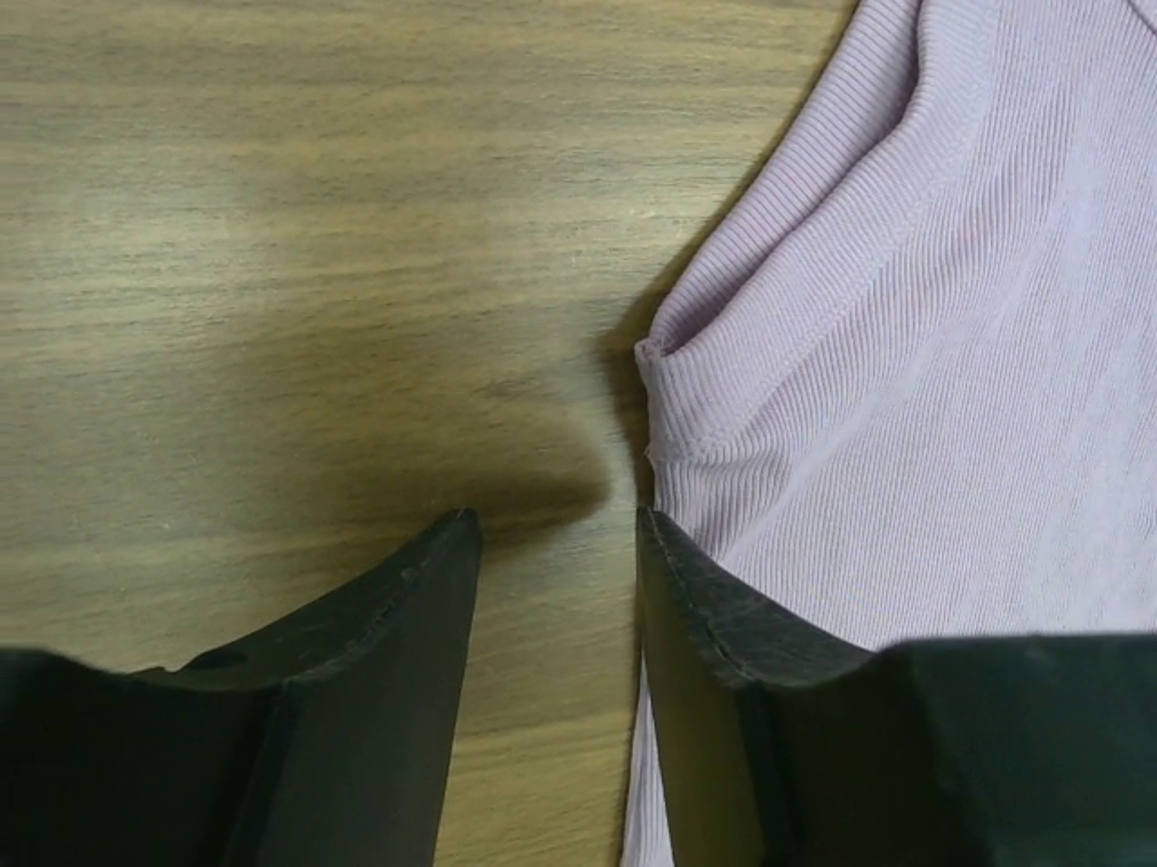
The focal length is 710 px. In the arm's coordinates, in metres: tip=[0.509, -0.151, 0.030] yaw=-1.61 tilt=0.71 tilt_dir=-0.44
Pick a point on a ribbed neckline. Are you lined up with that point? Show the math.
Ribbed neckline: at (700, 380)
Where the gripper would land if lowered straight down: (546, 510)
Offset right in the picture ≈ 0.029 m
Offset up in the picture ≈ 0.029 m
Picture right, in the arm's axes = (cos(yaw), sin(yaw)) = (cos(-1.61), sin(-1.61)) = (-0.039, -0.999)
Picture up, in the arm's axes = (-sin(yaw), cos(yaw)) = (0.999, -0.039)
Move = offset right * picture right + offset up * picture up = 0.029 * (-0.039, -0.999) + 0.029 * (0.999, -0.039) = (0.028, -0.030) m
New position = tip + move = (0.509, -0.151) + (0.028, -0.030) = (0.537, -0.181) m
Distance to move = sqrt(0.028^2 + (-0.030)^2) = 0.041 m
Lined up (within 0.02 m)? 0.041 >= 0.02, so no
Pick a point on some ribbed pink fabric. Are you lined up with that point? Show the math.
Ribbed pink fabric: at (897, 365)
Where the gripper would land if lowered straight down: (546, 510)
Offset right in the picture ≈ 0.089 m
Offset up in the picture ≈ 0.028 m
Picture right, in the arm's axes = (cos(yaw), sin(yaw)) = (cos(-1.61), sin(-1.61)) = (-0.039, -0.999)
Picture up, in the arm's axes = (-sin(yaw), cos(yaw)) = (0.999, -0.039)
Move = offset right * picture right + offset up * picture up = 0.089 * (-0.039, -0.999) + 0.028 * (0.999, -0.039) = (0.025, -0.090) m
New position = tip + move = (0.509, -0.151) + (0.025, -0.090) = (0.534, -0.241) m
Distance to move = sqrt(0.025^2 + (-0.090)^2) = 0.093 m
Lined up (within 0.02 m)? 0.093 >= 0.02, so no
